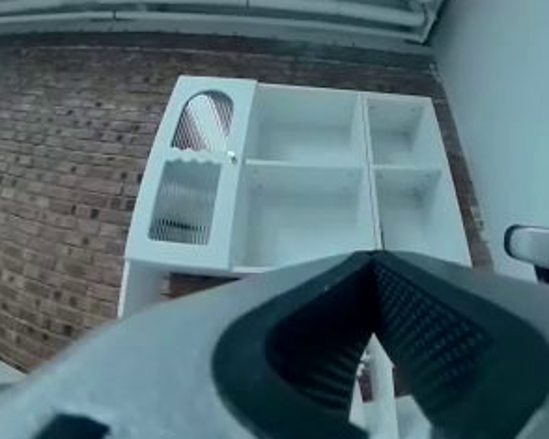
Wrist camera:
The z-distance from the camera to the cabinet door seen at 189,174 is 0.919 m.
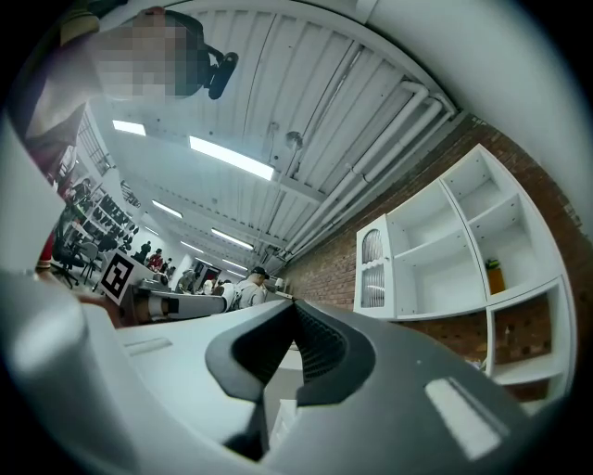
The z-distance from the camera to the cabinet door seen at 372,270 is 0.807 m.
